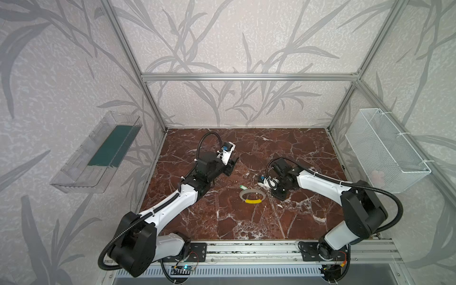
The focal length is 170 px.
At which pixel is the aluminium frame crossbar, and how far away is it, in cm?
(145, 77), 95.1 cm
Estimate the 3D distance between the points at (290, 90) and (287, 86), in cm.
4.3
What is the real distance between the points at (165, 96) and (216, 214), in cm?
75.4
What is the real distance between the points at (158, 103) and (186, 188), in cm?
75.2
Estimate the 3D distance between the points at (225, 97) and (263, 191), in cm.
60.8
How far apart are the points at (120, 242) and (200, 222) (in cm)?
45.2
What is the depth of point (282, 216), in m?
0.854
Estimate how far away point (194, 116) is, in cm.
120.4
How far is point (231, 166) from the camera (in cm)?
71.7
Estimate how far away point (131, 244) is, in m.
0.434
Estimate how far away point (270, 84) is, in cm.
102.9
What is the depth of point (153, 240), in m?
0.430
